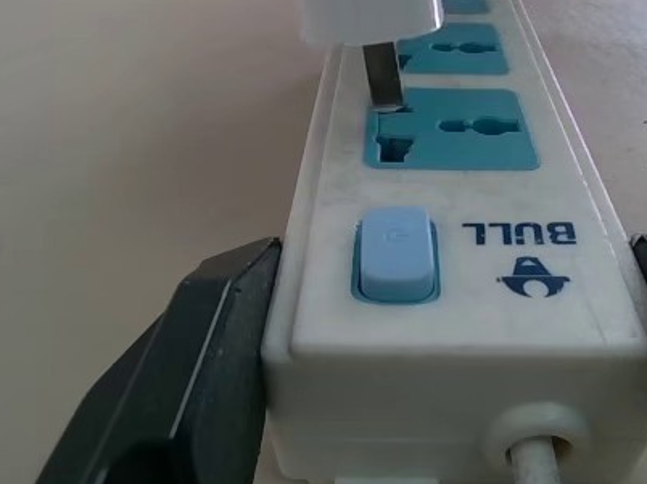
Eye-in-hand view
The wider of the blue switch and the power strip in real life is the power strip.
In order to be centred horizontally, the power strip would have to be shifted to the left.
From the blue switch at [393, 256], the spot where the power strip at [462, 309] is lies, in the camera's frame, 10 millimeters right, 7 millimeters down and 4 millimeters back.
